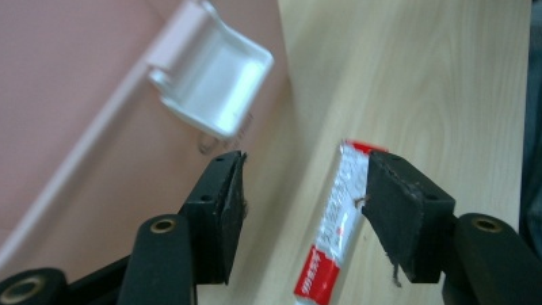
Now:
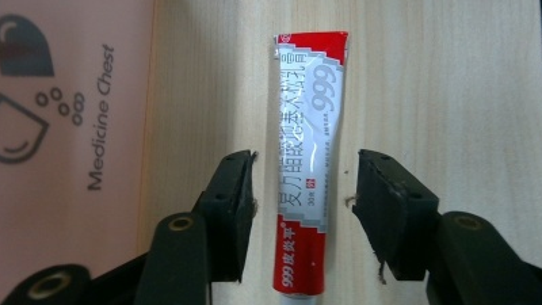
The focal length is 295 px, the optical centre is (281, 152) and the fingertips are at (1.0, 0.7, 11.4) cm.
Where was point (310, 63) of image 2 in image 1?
[361, 160]
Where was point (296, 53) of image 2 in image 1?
[353, 153]
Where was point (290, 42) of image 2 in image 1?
[352, 146]
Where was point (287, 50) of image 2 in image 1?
[348, 150]
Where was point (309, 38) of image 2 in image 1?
[364, 146]
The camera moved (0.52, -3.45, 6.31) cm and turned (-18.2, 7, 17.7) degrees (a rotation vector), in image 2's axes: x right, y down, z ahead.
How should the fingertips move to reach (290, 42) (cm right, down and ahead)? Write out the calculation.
Match in image 1: (352, 146)
Lens distortion: small
Without the rotation = (352, 146) rotated by (18.2, -7, -17.7) degrees = (298, 34)
Parallax in x = 298 - 290 = 8 px, too small to triangulate
Estimated depth ≈ 13.2 cm
Right of the camera = (x - centre x) · depth / focal length = (290 - 281) · 13.2 / 295 = 0.4 cm
Down from the camera = (y - centre y) · depth / focal length = (42 - 152) · 13.2 / 295 = -4.9 cm
From the fingertips = (right, down, depth) - fingertips = (0.4, -4.9, 13.2) - (1.0, 0.7, 11.4) = (-0.6, -5.6, 1.8) cm
Between the fingers? no
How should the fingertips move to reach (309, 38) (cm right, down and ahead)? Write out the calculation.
Match in image 1: (364, 146)
Lens distortion: small
Without the rotation = (364, 146) rotated by (18.2, -7, -17.7) degrees = (310, 30)
Parallax in y = 30 - 38 = -8 px, too small to triangulate
Estimated depth ≈ 13.2 cm
Right of the camera = (x - centre x) · depth / focal length = (309 - 281) · 13.2 / 295 = 1.3 cm
Down from the camera = (y - centre y) · depth / focal length = (38 - 152) · 13.2 / 295 = -5.1 cm
From the fingertips = (right, down, depth) - fingertips = (1.3, -5.1, 13.2) - (1.0, 0.7, 11.4) = (0.3, -5.8, 1.8) cm
Between the fingers? no
